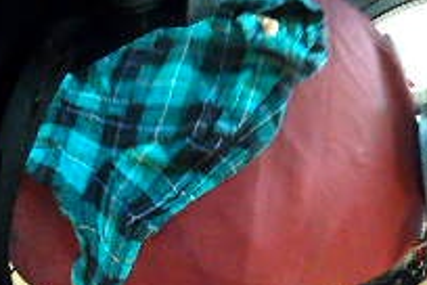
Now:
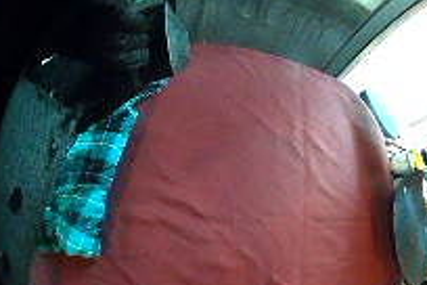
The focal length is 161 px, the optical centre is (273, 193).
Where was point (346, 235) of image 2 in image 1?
[369, 132]
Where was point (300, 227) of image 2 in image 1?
[320, 91]
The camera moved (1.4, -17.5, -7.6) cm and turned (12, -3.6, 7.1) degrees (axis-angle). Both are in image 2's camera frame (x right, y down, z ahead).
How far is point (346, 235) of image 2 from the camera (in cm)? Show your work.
Same point in image 1: (369, 132)
Lens distortion: too large to triangulate
Depth by eye ≈ 34.2 cm
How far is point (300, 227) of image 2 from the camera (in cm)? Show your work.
Same point in image 1: (320, 91)
Lens distortion: too large to triangulate
Depth by eye ≈ 30.3 cm
